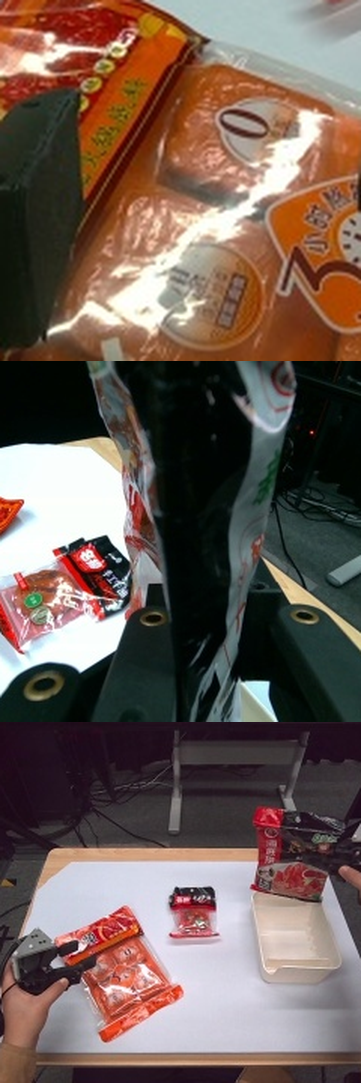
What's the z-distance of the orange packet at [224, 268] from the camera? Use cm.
around 17.4 centimetres

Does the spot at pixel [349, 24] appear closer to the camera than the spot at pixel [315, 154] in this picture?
no

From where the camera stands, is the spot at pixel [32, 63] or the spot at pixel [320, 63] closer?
the spot at pixel [32, 63]

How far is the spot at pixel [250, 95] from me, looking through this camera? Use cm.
around 22.0 centimetres

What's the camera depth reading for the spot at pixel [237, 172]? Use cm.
around 19.7 centimetres

